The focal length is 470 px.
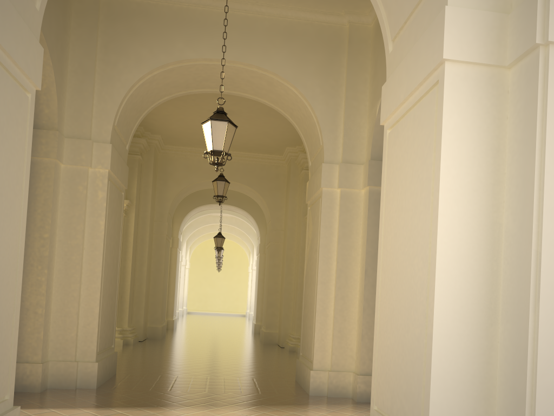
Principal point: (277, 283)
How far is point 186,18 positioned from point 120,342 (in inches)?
350

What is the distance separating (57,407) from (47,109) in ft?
14.7

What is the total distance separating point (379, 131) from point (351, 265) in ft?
7.39

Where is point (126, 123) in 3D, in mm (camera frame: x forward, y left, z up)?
(8531, 2713, 2886)

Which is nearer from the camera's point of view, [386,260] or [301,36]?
[386,260]

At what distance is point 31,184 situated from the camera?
727 centimetres

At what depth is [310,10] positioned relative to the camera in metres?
8.14

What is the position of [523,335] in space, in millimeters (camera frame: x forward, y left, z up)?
(3460, -1799, -378)

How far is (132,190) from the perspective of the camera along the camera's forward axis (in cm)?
1440

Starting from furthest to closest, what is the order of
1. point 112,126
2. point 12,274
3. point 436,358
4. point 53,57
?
point 112,126 > point 53,57 > point 12,274 > point 436,358

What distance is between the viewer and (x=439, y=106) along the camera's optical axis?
381 cm

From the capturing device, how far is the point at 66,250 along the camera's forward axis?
7.59 m

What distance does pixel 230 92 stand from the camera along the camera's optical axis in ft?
30.8

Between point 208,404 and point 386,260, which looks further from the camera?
point 208,404

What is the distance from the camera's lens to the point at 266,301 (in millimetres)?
16811

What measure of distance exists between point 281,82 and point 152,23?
2.35 m

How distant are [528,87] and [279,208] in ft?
43.7

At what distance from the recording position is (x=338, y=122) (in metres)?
8.29

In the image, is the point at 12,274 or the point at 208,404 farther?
the point at 208,404

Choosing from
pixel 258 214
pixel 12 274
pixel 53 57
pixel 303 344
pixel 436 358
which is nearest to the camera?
pixel 436 358

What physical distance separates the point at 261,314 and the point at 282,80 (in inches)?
538

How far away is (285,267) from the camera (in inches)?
618

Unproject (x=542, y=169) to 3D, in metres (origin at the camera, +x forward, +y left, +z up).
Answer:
(3.43, -1.93, 0.83)
